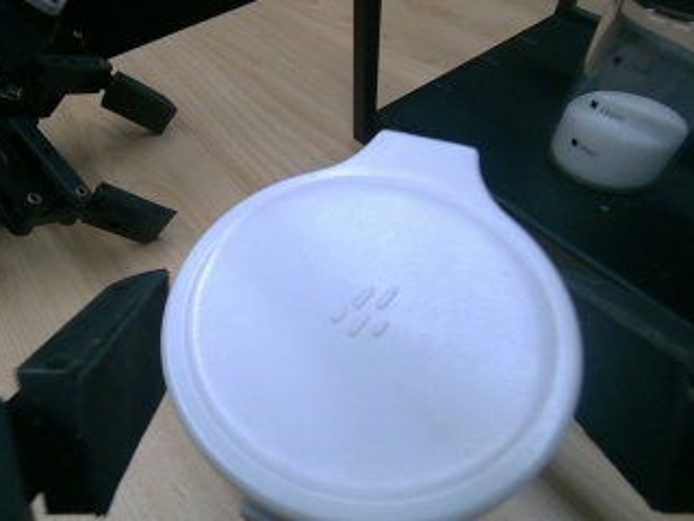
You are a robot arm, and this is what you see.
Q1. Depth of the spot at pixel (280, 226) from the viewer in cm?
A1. approximately 6.8 cm

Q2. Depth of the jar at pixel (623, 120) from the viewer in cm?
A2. approximately 21.8 cm

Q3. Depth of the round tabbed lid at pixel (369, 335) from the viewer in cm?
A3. approximately 6.0 cm

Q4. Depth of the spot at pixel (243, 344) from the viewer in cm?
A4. approximately 6.2 cm

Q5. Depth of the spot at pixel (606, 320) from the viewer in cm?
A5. approximately 7.7 cm

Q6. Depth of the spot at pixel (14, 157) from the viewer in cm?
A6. approximately 18.5 cm

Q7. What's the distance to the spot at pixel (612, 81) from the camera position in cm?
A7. approximately 21.3 cm

